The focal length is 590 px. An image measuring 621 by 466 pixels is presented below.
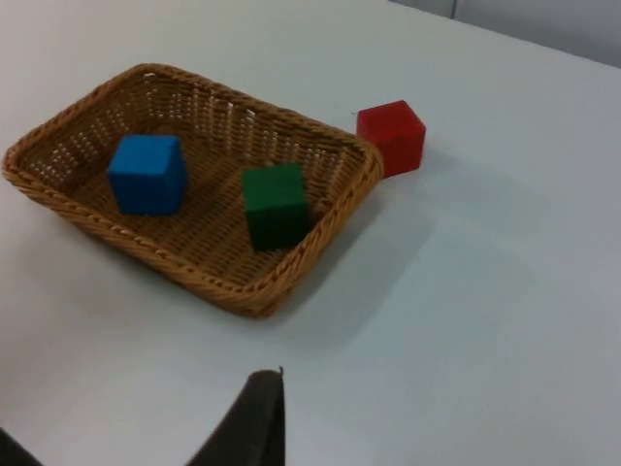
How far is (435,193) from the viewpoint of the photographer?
55.6 centimetres

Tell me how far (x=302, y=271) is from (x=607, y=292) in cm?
24.9

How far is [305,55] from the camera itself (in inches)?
28.36

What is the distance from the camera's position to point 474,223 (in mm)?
530

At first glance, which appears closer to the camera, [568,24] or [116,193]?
[116,193]

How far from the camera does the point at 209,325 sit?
466 mm

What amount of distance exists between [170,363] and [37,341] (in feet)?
0.357

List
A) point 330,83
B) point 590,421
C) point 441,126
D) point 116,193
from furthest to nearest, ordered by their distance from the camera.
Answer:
1. point 330,83
2. point 441,126
3. point 116,193
4. point 590,421

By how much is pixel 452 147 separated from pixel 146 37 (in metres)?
0.421

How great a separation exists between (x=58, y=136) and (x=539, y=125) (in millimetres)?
474

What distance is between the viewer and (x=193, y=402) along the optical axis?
1.390 feet

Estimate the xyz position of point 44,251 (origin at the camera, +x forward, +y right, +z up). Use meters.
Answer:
(0.524, -0.233, -0.002)

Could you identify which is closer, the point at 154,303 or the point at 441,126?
the point at 154,303

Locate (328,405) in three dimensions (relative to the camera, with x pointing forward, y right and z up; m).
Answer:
(0.419, 0.013, -0.110)

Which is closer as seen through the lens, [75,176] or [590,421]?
[590,421]

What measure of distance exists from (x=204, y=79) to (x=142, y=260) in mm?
224

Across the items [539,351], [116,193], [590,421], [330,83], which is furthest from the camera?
[330,83]

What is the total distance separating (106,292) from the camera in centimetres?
49.2

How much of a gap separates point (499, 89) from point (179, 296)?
42.2 centimetres

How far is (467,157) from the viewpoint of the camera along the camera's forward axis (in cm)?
58.9

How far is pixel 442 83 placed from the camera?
2.211ft

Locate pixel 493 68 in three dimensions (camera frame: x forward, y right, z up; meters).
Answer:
(0.690, 0.213, 0.210)

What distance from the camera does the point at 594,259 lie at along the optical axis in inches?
19.65
